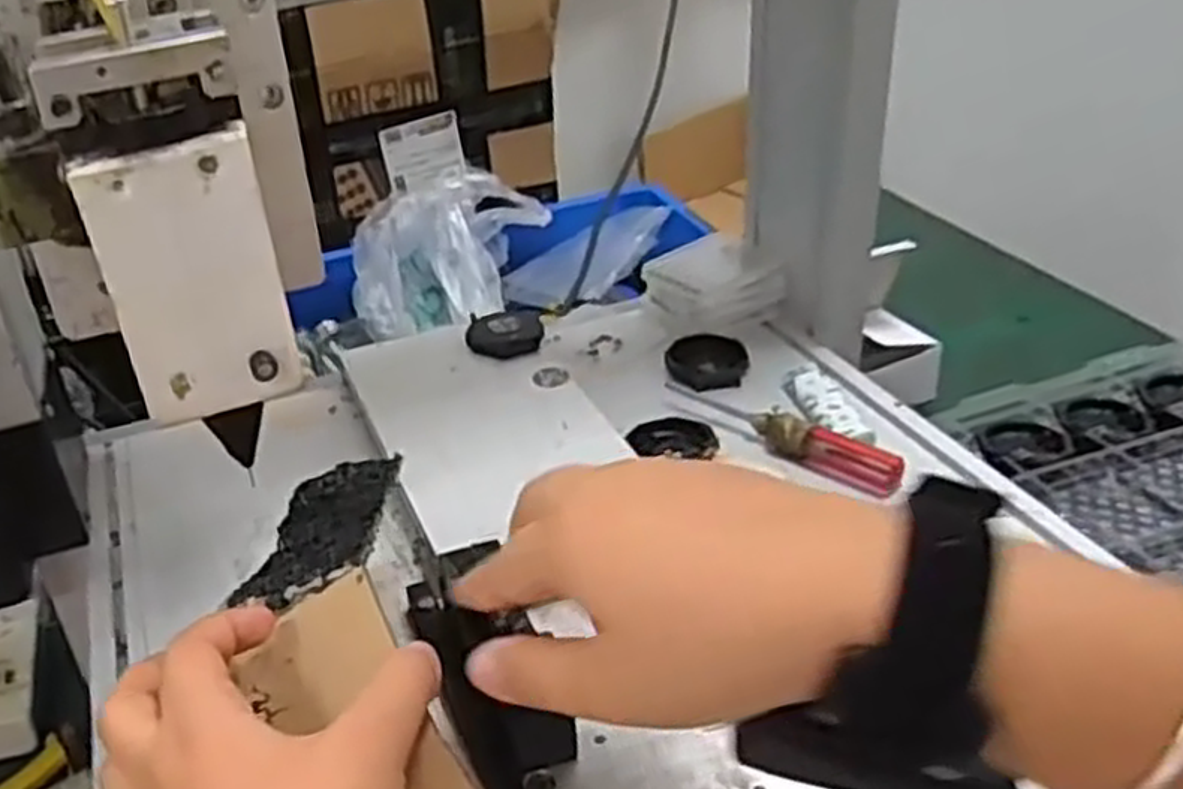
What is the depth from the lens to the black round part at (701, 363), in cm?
64.8
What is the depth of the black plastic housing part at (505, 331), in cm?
66.5
